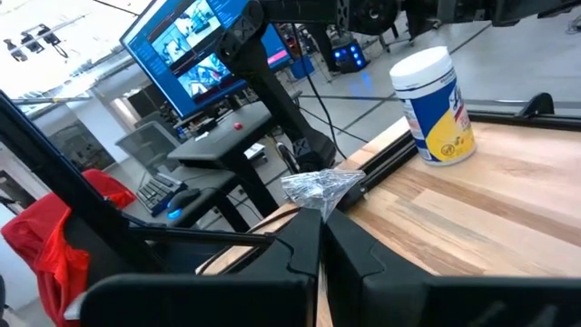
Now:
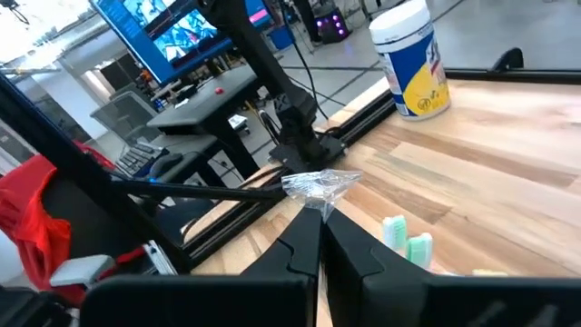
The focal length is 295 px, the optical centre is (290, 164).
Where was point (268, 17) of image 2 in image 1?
[287, 57]
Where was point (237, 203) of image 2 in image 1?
[252, 247]
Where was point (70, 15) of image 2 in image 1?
[105, 48]
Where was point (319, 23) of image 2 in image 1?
[336, 53]
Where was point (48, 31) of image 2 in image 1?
[84, 63]
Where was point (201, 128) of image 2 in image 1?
[220, 163]
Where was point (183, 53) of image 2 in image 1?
[205, 89]
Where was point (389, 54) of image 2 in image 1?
[411, 100]
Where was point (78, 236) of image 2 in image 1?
[95, 268]
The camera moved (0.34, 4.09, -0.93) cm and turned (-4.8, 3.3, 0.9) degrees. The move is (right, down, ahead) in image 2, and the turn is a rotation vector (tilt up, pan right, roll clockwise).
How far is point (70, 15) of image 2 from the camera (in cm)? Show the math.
Match in image 1: (105, 48)
Lens distortion: small
With the camera's turn undone = (105, 48) rotated by (4.8, -3.3, -0.9) degrees = (70, 16)
Parallax in y = 16 − 15 = 1 px, too small to triangulate
Depth ≈ 423.6 cm
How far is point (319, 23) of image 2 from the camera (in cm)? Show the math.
Match in image 1: (336, 53)
Lens distortion: small
With the camera's turn undone = (336, 53) rotated by (4.8, -3.3, -0.9) degrees = (318, 24)
Parallax in x = 318 − 319 = -1 px, too small to triangulate
Depth ≈ 513.7 cm
